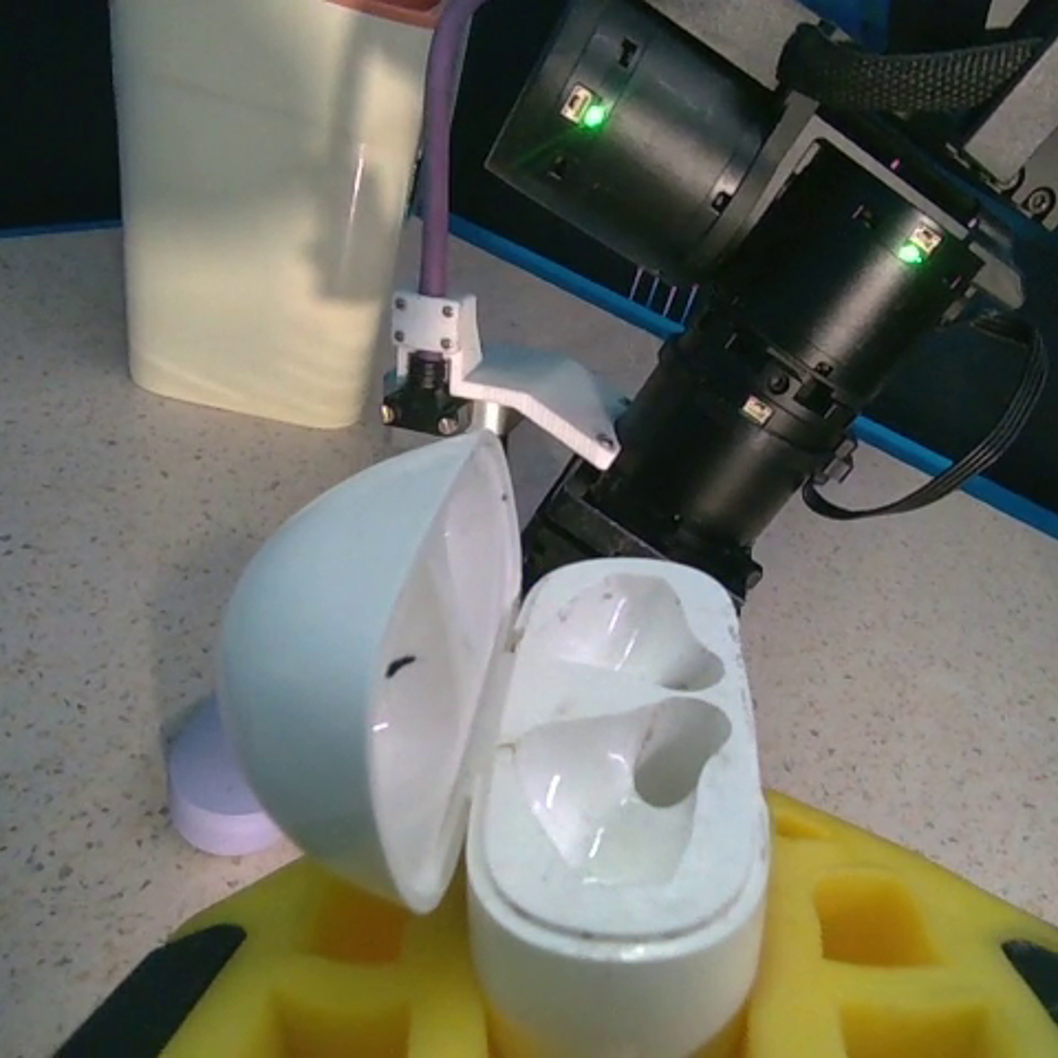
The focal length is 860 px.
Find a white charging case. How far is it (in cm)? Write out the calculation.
Position in the image: (415, 715)
Edges: (302, 511), (758, 962)
Span in pixels = sqrt((758 - 302)**2 + (962 - 511)**2) = 641 px
Actual span ~ 4.3 cm
Depth = focal length * actual span / span in pixels = 860 * 4.3 / 641 = 5.8 cm
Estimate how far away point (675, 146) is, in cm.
19.6
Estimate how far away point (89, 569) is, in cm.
32.4
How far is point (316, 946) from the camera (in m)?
0.06
